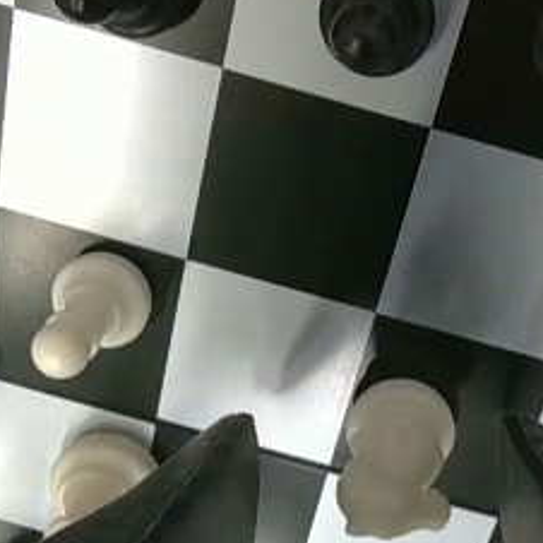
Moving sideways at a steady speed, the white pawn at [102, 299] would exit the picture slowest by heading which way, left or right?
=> Right.
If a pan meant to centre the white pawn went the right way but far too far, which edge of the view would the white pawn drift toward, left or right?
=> Right.
